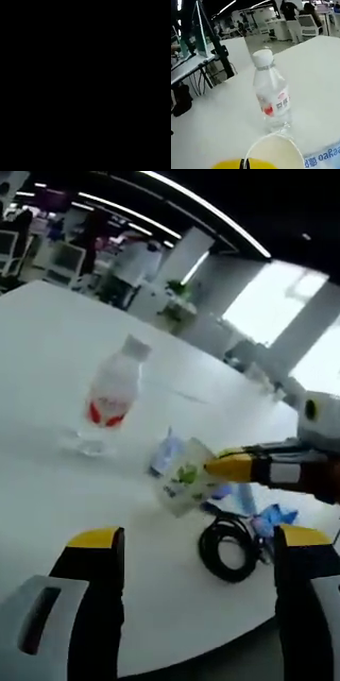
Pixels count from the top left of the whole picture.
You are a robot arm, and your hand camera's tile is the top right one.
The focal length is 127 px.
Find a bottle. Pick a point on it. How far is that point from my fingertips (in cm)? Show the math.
Where the fingertips would meet: pixel (254, 155), depth ≈ 12.8 cm
Bottle: pixel (271, 97), depth ≈ 20.3 cm
Forward = object depth - fingertip depth = 20.3 - 12.8 = 7.5 cm
Right of the fingertips ≈ 3.4 cm
Down from the fingertips ≈ -6.5 cm
Straight-line distance = √(forward² + right² + down²) = √(7.5² + 3.4² + (-6.5)²) = 10.5 cm
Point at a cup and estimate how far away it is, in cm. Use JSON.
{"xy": [274, 159], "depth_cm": 11.9}
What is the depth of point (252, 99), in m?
0.407
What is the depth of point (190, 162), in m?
0.279
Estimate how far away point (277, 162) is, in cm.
11.6
